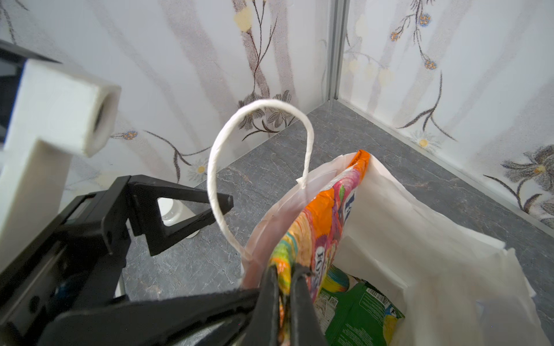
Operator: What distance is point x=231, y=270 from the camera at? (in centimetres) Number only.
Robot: 39.2
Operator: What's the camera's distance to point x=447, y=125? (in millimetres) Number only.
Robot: 457
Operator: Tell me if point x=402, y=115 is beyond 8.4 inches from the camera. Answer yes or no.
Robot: yes
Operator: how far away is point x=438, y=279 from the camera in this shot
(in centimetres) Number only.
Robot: 21.6
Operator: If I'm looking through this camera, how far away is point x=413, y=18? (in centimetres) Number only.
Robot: 40.6
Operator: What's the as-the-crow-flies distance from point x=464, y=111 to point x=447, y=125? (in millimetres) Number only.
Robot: 44
